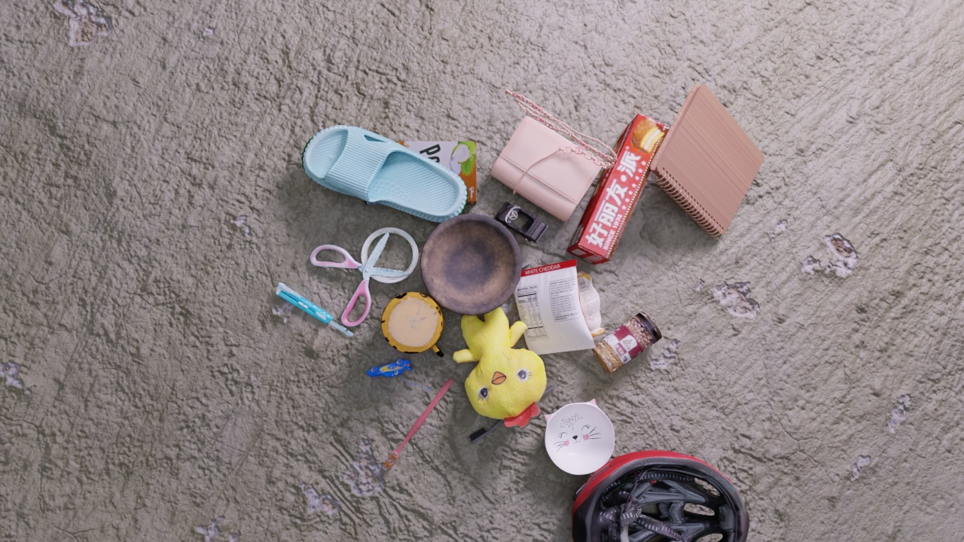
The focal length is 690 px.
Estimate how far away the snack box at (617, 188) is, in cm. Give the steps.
Opposite edges: (651, 118), (584, 260)
Physical size ~ 25.6 cm
Size in the image = sqrt((651 - 584)**2 + (260 - 118)**2) = 157 px
Depth = focal length * physical size / size in the image = 690 * 25.6 / 157 = 112.5 cm
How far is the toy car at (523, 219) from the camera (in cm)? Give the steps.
Opposite edges: (500, 208), (541, 236)
Physical size ~ 8.2 cm
Size in the image = sqrt((541 - 500)**2 + (236 - 208)**2) = 50 px
Depth = focal length * physical size / size in the image = 690 * 8.2 / 50 = 113.2 cm
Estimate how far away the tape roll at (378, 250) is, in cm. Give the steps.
Opposite edges: (361, 255), (419, 255)
Physical size ~ 9.7 cm
Size in the image = 419 - 361 = 58 px
Depth = focal length * physical size / size in the image = 690 * 9.7 / 58 = 115.4 cm
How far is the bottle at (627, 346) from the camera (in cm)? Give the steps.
Opposite edges: (599, 362), (654, 322)
Physical size ~ 11.2 cm
Size in the image = sqrt((654 - 599)**2 + (362 - 322)**2) = 68 px
Depth = focal length * physical size / size in the image = 690 * 11.2 / 68 = 113.6 cm
